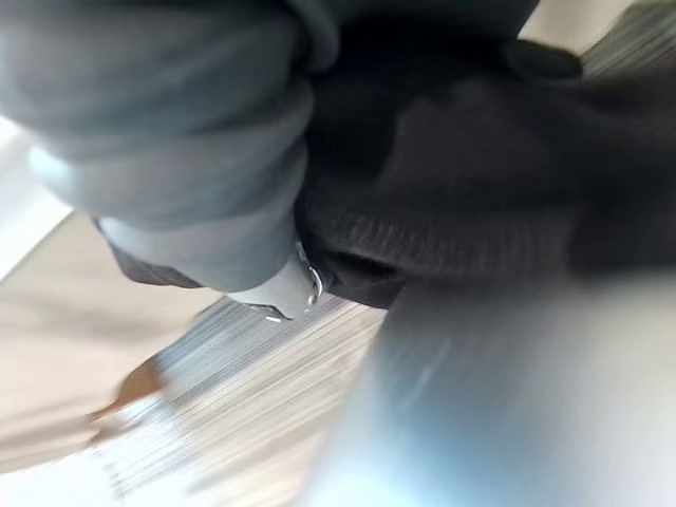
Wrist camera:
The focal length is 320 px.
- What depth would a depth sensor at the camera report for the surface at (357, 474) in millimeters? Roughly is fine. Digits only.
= 74
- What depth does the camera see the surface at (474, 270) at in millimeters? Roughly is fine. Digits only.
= 70
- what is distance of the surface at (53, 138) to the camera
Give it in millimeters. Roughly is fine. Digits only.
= 44
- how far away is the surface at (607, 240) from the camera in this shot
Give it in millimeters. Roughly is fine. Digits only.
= 78
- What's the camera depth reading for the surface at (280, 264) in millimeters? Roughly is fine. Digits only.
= 80
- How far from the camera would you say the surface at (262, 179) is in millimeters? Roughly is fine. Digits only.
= 57
